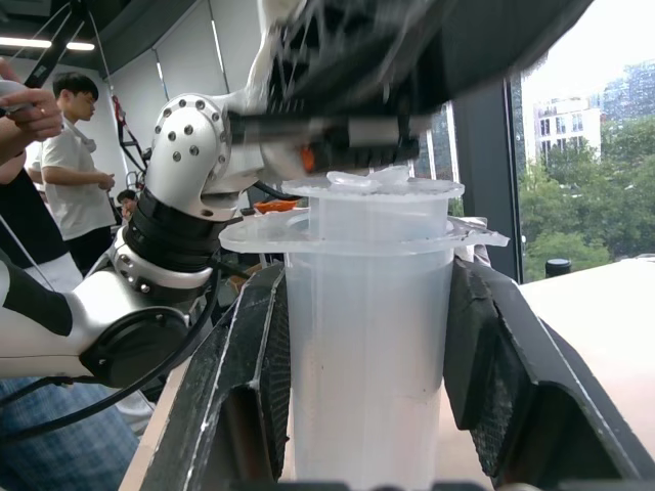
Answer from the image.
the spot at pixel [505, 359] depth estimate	6.3 cm
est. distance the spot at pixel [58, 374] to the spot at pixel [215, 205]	14.6 cm
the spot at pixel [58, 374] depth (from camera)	24.8 cm
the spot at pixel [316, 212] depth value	7.9 cm
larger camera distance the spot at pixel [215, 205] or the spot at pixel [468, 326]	the spot at pixel [215, 205]
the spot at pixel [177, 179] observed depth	22.3 cm
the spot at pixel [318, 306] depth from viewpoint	8.1 cm
